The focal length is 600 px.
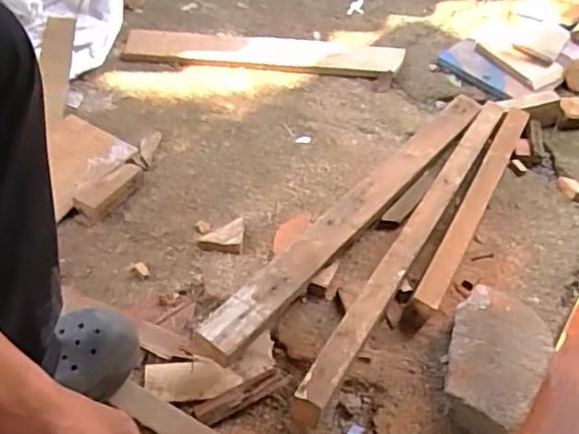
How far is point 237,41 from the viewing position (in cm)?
137.6

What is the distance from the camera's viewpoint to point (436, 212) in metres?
0.970

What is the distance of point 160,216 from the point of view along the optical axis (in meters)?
1.029

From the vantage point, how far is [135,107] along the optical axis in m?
1.214

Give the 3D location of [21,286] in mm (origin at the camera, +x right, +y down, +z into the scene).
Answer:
(-252, 66, 565)

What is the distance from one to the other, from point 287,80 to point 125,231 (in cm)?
54.2

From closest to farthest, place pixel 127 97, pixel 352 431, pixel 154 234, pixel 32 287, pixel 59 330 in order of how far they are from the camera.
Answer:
pixel 32 287, pixel 59 330, pixel 352 431, pixel 154 234, pixel 127 97

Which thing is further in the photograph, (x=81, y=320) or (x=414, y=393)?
(x=414, y=393)

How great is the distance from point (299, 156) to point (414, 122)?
10.81 inches

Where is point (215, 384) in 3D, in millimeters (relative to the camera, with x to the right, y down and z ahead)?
(-101, 228, 816)

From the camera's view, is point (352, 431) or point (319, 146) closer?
point (352, 431)

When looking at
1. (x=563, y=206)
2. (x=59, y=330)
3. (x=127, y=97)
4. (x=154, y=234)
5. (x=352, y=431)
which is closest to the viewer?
(x=59, y=330)

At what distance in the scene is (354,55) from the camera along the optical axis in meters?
1.377

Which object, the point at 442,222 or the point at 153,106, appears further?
the point at 153,106

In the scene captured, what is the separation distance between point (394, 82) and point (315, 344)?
0.732m

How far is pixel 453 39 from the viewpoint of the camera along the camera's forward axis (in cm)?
148.8

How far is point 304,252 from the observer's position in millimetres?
895

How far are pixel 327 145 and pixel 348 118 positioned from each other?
0.346 feet

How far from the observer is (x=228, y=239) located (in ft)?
3.196

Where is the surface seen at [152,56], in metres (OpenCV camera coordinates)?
(-0.301, -0.355, 1.325)

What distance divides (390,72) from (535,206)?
464 mm

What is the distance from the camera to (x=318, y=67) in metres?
1.339

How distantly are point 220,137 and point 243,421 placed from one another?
0.570 meters
